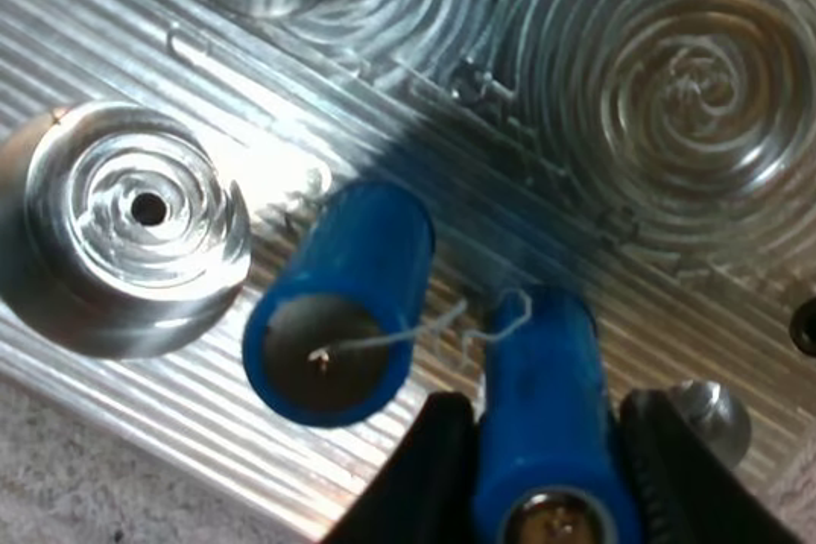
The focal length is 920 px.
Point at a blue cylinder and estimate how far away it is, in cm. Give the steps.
Position in the image: (353, 286)
Edge pixels: (289, 264), (412, 351)
Apparent size = √((412 − 289)² + (351 − 264)²) = 151 px
Real size ≈ 1.8 cm
Distance from the camera = focal length × real size / apparent size = 920 × 1.8 / 151 = 11.0 cm
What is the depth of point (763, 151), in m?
0.146
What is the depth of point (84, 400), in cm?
15.0
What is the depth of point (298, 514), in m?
0.156
